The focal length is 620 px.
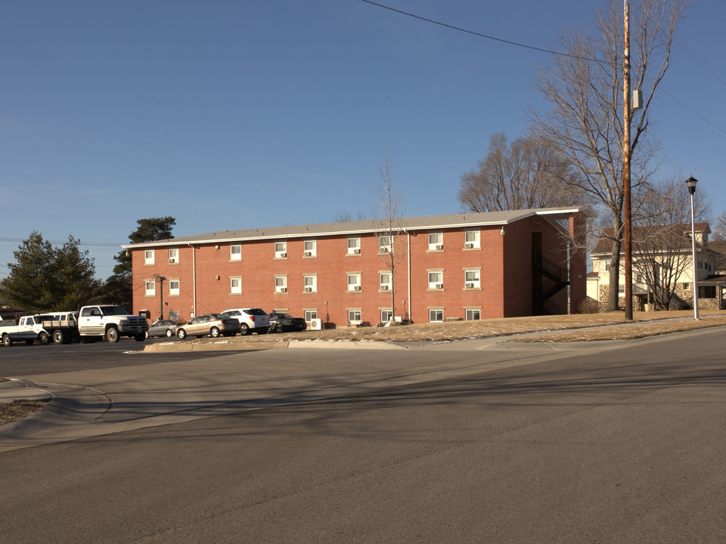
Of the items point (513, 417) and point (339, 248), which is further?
point (339, 248)

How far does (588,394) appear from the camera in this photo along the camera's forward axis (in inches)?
370

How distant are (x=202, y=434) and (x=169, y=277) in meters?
45.7

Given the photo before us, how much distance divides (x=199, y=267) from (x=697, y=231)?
41.4 m

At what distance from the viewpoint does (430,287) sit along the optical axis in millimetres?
41869

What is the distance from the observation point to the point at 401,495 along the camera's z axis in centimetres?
508

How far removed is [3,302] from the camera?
7140 centimetres

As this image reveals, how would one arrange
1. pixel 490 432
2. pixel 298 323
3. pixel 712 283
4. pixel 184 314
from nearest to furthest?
pixel 490 432 < pixel 298 323 < pixel 184 314 < pixel 712 283

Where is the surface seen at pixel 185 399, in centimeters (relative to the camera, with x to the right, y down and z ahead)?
(-311, 224, 1094)

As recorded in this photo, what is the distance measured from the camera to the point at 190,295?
50423 millimetres

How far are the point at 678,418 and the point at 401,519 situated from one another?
4.66 meters

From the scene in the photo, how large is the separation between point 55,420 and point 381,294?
34947 millimetres

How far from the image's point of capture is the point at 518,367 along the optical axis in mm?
13659

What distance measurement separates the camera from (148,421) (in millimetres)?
9053

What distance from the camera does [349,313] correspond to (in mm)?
44589

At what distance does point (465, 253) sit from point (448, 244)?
4.37 ft

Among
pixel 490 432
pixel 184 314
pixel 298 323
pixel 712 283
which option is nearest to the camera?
pixel 490 432

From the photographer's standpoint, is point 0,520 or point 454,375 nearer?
point 0,520

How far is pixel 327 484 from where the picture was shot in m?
5.43

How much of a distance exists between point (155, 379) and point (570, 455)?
33.3 feet

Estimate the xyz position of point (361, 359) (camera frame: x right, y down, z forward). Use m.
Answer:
(-0.03, 2.38, 16.98)

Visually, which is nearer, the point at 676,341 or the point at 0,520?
the point at 0,520

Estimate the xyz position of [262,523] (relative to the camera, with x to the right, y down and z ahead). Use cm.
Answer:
(-73, 183, 453)
